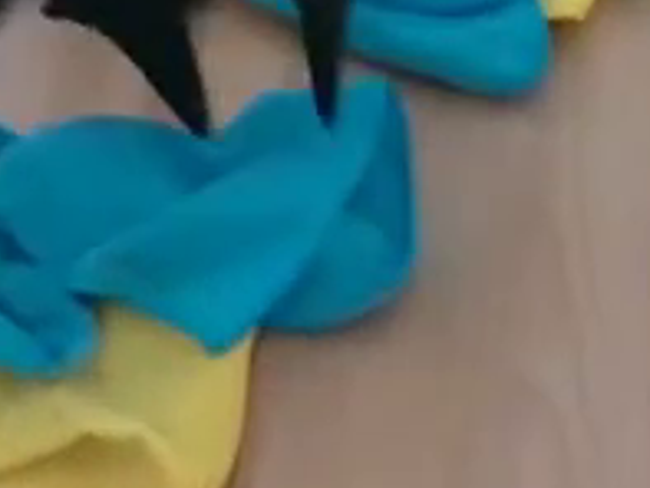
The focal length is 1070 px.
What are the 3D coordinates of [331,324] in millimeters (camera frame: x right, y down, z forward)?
(3, 31, 398)

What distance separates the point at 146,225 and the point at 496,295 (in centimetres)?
12.9

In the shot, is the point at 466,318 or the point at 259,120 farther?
the point at 259,120

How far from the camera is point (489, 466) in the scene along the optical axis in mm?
349

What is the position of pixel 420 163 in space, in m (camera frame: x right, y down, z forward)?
(0.039, -0.032, 0.441)

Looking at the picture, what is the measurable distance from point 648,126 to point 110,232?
21.3 cm

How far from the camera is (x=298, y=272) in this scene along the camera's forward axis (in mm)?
395

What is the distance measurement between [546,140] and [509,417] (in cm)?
12.8

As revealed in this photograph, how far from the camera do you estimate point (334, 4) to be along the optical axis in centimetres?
37.3

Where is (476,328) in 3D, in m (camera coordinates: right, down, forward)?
(0.055, 0.031, 0.385)

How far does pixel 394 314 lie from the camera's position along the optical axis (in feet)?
1.30

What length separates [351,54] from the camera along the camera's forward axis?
0.49 metres

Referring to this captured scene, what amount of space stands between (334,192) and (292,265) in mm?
34

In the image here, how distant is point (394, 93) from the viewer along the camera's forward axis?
0.44 m

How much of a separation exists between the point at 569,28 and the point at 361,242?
14.8 centimetres

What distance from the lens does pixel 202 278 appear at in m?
0.39

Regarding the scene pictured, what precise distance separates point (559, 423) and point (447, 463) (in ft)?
0.13

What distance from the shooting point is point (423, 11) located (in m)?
0.47

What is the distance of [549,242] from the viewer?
40.4cm
